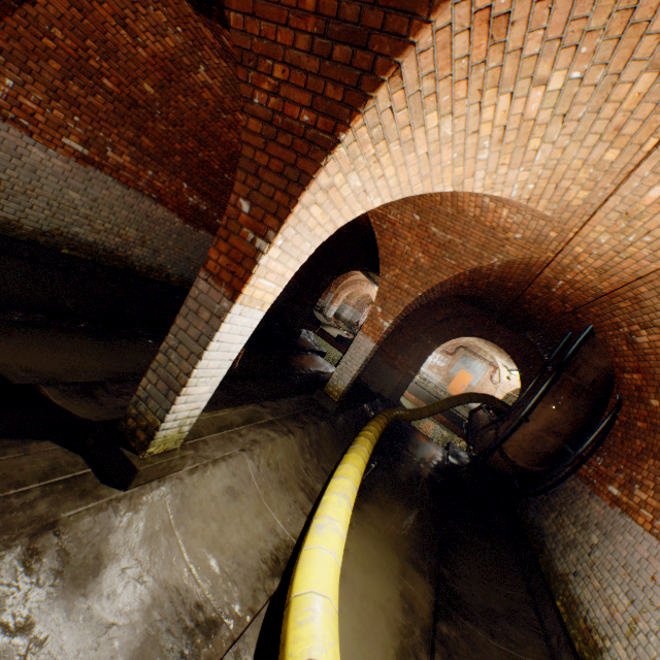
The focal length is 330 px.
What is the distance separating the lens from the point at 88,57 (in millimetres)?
4672

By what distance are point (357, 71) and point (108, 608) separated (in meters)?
3.77

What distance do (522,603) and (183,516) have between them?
512 cm

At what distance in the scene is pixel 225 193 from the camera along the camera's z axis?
7945 mm

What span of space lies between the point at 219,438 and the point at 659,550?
5292 mm

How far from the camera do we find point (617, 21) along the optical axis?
5.43ft

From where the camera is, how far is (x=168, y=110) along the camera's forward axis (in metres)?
5.76

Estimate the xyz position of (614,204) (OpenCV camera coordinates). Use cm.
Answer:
(250, -110, 290)

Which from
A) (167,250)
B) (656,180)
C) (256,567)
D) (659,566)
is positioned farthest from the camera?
(167,250)

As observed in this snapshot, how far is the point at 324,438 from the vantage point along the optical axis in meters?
6.29

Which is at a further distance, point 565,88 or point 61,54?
point 61,54

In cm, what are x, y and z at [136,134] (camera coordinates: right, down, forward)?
(-341, -345, 583)

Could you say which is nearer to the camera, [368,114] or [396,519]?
[368,114]

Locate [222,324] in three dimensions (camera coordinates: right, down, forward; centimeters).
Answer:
(-87, -5, 266)

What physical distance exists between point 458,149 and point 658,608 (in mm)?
4964

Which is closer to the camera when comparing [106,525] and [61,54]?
[106,525]

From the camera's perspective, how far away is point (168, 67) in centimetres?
509

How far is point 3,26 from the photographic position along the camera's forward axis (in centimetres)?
405

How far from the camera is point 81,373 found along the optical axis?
4.50 metres

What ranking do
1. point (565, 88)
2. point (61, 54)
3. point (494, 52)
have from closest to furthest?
point (494, 52)
point (565, 88)
point (61, 54)

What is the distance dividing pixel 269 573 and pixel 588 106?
4.61 metres

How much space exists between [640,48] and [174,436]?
4.18m

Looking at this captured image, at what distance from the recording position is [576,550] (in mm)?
5059
